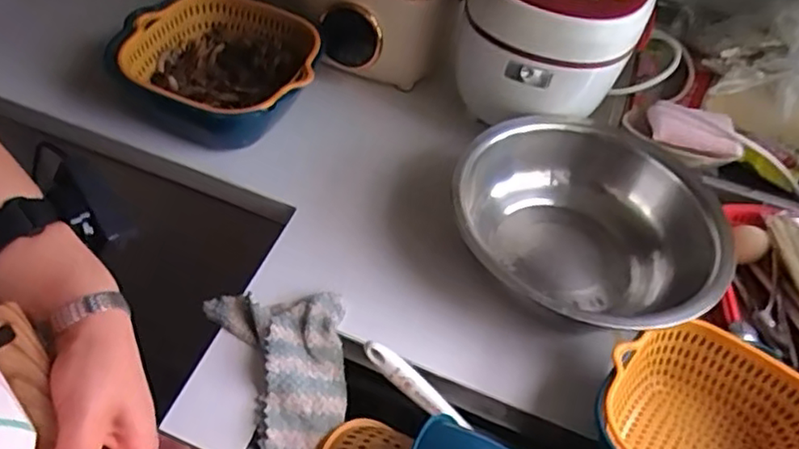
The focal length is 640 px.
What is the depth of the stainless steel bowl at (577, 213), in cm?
71.7
